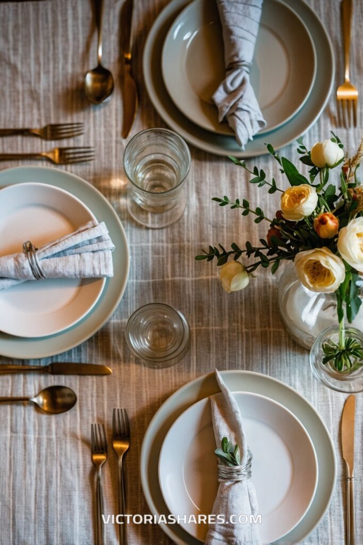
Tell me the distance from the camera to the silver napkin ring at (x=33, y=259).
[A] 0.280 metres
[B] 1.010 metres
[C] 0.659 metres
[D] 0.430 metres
B
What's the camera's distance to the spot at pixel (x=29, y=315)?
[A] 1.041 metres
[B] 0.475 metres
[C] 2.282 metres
A
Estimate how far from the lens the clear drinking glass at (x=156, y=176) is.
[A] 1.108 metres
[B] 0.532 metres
A
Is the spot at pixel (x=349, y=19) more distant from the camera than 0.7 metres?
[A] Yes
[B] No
A
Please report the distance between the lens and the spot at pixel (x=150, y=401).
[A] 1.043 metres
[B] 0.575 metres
A
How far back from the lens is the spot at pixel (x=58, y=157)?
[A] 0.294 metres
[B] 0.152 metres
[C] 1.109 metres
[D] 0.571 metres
C
